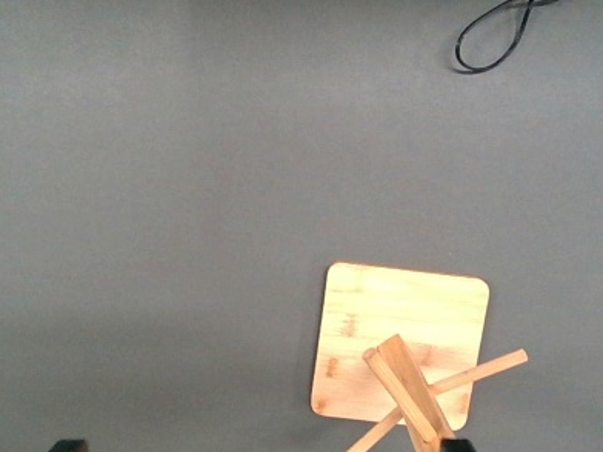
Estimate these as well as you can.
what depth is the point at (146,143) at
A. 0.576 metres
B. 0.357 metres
A

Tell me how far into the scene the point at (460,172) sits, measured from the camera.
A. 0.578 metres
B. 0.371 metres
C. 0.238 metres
A

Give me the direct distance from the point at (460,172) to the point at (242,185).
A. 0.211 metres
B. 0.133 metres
A

